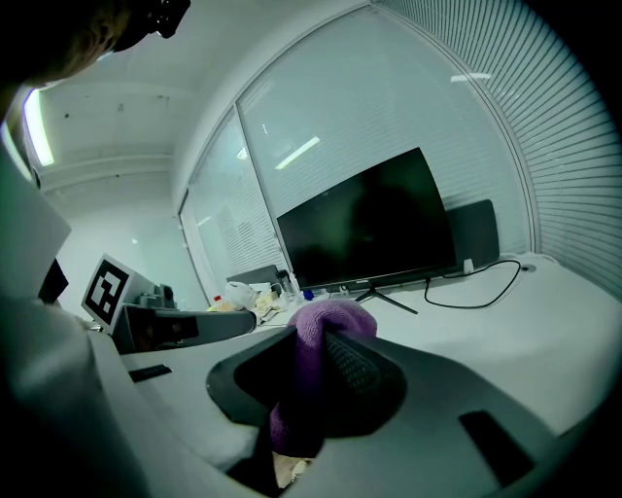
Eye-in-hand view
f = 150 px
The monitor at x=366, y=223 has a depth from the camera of 46 cm.
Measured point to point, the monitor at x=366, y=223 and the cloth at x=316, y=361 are 44 cm apart.
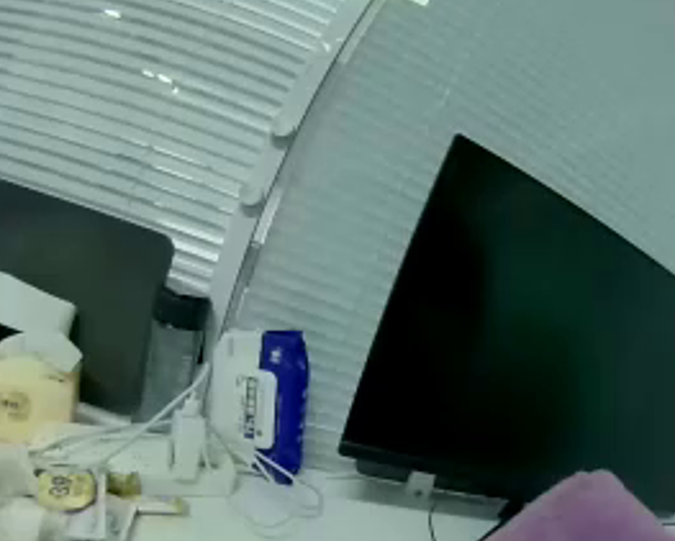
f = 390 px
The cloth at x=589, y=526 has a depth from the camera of 10 cm.
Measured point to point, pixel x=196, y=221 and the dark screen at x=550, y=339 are 47 cm apart.
